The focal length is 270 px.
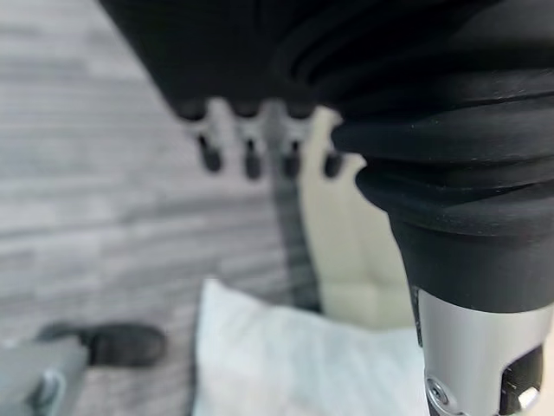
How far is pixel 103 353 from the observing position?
1.478 ft

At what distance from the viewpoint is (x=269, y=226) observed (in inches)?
23.34

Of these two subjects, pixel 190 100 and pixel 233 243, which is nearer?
pixel 190 100

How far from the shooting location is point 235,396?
392 millimetres

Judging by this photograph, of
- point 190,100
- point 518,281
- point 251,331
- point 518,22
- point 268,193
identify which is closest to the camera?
point 518,22

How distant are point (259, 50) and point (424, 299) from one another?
86 millimetres

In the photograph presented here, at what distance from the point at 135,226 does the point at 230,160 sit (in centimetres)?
23.4

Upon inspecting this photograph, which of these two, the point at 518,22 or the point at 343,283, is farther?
the point at 343,283

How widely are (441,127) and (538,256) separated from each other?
0.041 m

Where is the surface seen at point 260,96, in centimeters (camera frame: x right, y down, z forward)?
(-0.8, -4.3, 9.3)

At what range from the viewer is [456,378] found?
87 millimetres

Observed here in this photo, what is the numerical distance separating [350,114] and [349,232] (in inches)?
16.92

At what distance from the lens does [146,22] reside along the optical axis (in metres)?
0.060

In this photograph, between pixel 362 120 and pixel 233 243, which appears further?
pixel 233 243

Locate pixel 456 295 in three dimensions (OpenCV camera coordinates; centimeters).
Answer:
(4.8, 2.0, 7.5)

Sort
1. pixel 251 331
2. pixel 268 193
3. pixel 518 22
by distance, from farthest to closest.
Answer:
pixel 268 193
pixel 251 331
pixel 518 22

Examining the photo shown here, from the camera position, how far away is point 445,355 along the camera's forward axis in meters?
0.087

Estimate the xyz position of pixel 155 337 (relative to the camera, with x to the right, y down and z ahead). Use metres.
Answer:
(-0.225, 0.201, 0.479)

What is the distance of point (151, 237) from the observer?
0.512m

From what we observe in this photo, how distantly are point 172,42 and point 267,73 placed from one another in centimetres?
2.6

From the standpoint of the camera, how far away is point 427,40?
48 millimetres

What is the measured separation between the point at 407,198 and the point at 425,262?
0.075 ft

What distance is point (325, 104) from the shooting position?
74mm
